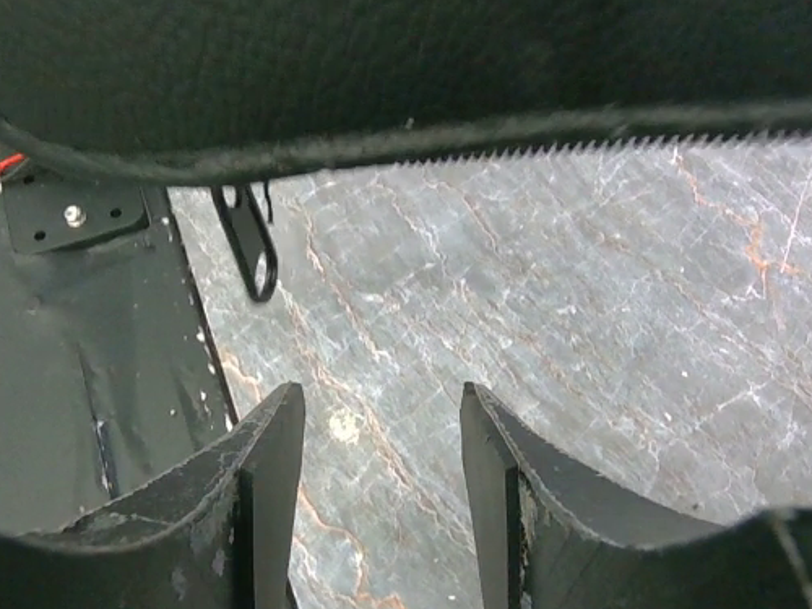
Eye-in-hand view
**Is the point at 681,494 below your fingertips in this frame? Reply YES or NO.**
YES

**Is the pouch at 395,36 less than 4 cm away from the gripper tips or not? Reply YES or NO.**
NO

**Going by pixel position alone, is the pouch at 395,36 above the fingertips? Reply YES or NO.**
YES

